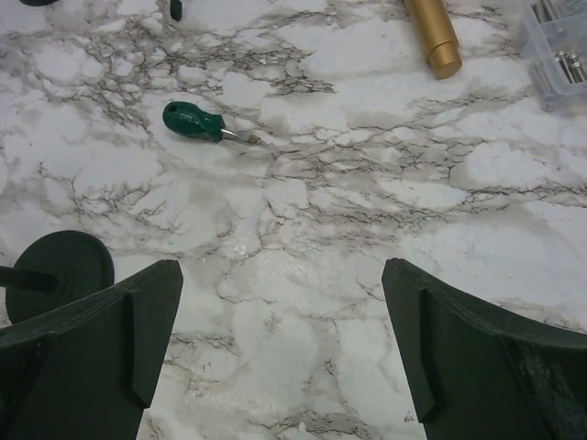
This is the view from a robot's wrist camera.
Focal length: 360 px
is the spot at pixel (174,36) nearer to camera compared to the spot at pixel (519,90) no
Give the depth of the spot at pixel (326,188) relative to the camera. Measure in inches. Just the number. 13.3
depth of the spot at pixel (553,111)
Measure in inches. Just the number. 12.7
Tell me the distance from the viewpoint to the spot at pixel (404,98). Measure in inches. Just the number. 13.8
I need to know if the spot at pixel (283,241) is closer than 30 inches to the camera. yes
